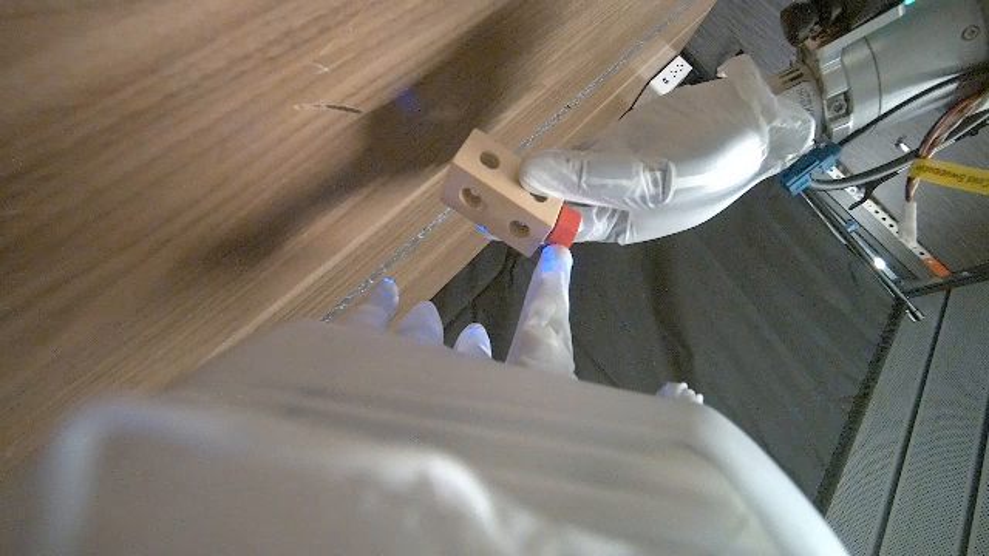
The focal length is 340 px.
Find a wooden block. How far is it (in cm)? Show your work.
Location: (498, 190)
Edge pixels: (453, 159), (550, 228)
Span in pixels = sqrt((550 - 453)^2 + (228 - 159)^2) = 119 px
Real span ≈ 5.9 cm
Distance = focal length * real span / span in pixels = 340 * 5.9 / 119 = 16.9 cm
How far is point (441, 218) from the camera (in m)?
0.375
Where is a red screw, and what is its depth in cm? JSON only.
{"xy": [567, 226], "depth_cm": 19.0}
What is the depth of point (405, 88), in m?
0.193
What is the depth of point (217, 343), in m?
0.224
